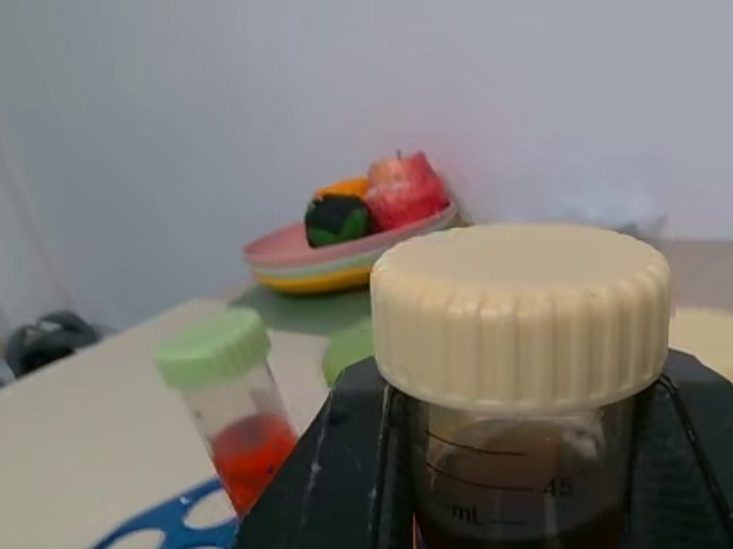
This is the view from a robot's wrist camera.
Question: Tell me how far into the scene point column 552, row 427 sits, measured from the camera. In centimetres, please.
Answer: Close to 6.9 cm.

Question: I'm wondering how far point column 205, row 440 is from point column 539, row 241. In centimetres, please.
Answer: 16.8 cm

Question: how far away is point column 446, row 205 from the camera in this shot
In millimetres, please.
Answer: It's roughly 677 mm from the lens.

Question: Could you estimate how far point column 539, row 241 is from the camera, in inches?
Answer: Somewhere near 3.3 in.

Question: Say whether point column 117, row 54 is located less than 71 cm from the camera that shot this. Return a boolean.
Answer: false

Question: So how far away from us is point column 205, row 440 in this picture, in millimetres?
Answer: It's 225 mm away.

